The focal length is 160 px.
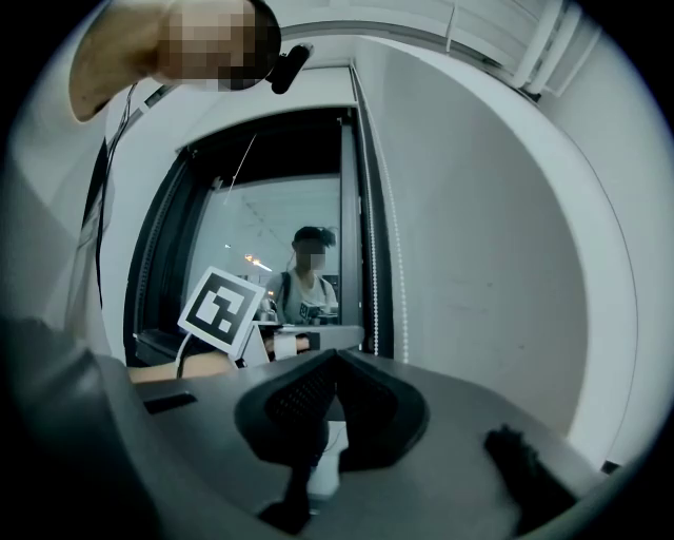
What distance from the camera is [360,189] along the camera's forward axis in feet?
1.117

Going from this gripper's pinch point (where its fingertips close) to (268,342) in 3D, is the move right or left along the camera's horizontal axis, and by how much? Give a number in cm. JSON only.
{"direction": "left", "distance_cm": 6.2}

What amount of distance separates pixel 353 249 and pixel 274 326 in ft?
0.679

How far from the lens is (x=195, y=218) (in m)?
0.523

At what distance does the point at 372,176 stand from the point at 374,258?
181 mm

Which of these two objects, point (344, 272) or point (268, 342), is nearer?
point (268, 342)

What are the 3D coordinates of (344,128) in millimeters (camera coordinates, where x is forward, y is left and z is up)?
(400, -17, 440)

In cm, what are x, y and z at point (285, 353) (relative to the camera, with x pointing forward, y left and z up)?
(13.8, 5.1, -8.1)

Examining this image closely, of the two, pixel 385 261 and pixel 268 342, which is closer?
pixel 268 342

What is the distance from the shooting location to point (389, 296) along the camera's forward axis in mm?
243

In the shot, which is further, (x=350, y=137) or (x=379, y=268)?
(x=350, y=137)

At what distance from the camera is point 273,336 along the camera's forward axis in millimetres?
140

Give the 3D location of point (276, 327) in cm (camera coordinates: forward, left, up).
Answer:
(14.0, 5.9, -5.5)

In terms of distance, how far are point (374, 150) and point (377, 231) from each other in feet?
0.739

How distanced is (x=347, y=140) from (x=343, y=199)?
22.3cm

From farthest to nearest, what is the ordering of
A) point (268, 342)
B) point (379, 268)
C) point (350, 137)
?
1. point (350, 137)
2. point (379, 268)
3. point (268, 342)

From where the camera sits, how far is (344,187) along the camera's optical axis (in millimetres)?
340

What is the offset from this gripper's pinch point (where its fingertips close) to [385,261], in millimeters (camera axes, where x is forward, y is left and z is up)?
(150, -84, 67)

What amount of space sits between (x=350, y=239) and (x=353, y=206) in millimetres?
80

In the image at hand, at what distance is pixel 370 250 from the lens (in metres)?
0.265

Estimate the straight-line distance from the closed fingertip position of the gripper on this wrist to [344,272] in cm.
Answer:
19.3

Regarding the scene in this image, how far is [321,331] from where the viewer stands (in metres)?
0.155

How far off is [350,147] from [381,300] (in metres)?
0.409

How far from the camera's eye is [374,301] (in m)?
0.243

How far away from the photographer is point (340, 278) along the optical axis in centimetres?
29.2

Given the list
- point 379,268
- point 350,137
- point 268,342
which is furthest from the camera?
point 350,137
